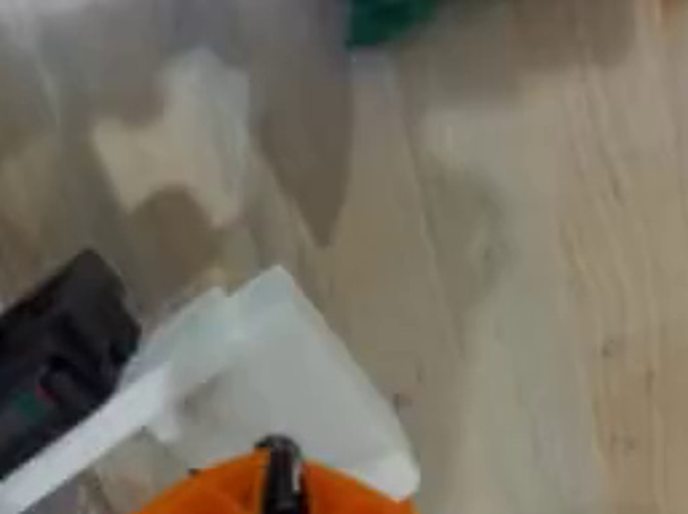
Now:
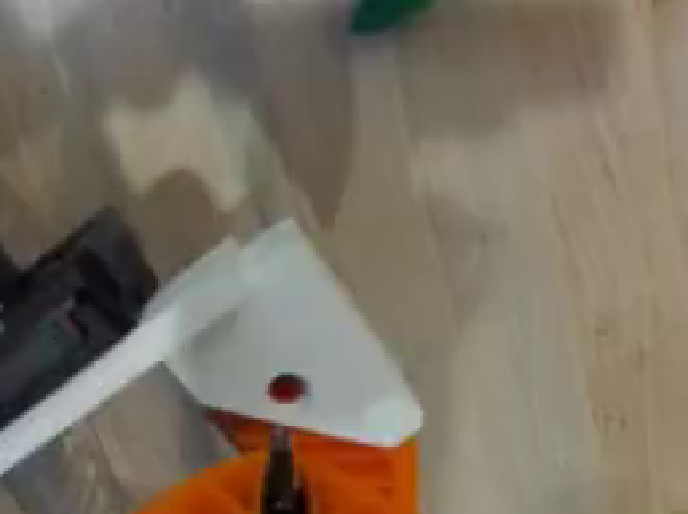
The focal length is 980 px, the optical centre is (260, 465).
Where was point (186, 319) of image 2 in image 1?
[168, 385]
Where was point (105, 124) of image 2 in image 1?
[93, 140]
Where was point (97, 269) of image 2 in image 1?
[72, 335]
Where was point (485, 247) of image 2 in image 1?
[488, 266]
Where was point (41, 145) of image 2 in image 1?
[27, 162]
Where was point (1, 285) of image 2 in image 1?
out of view
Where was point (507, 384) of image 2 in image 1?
[510, 405]
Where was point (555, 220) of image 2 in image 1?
[561, 239]
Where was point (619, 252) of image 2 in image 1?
[627, 272]
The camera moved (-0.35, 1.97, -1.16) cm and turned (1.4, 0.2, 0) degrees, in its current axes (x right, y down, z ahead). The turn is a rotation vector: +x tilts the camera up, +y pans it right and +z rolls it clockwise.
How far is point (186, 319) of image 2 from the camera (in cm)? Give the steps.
Match in image 1: (168, 385)
Lens distortion: small
With the camera's turn undone = (168, 385) rotated by (-1.4, -0.2, 0) degrees = (165, 409)
Shift in y = 409 - 319 = 90 px
Pixels from centre = 409 - 465 = -56 px
Depth = (focal length × move down - pixels from centre × move ahead) / shift = (980 × 1.97 - (-56) × (-1.16)) / 90 = (1930.6 - 64.96) / 90 = 1865.64 / 90 = 20.7 cm
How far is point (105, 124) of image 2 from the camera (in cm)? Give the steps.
Match in image 1: (93, 140)
Lens distortion: small
With the camera's turn undone = (93, 140) rotated by (-1.4, -0.2, 0) degrees = (91, 166)
Shift in y = 166 - 124 = 42 px
Pixels from centre = 166 - 465 = -299 px
Depth = (focal length × move down - pixels from centre × move ahead) / shift = (980 × 1.97 - (-299) × (-1.16)) / 42 = (1930.6 - 346.84) / 42 = 1583.76 / 42 = 37.7 cm
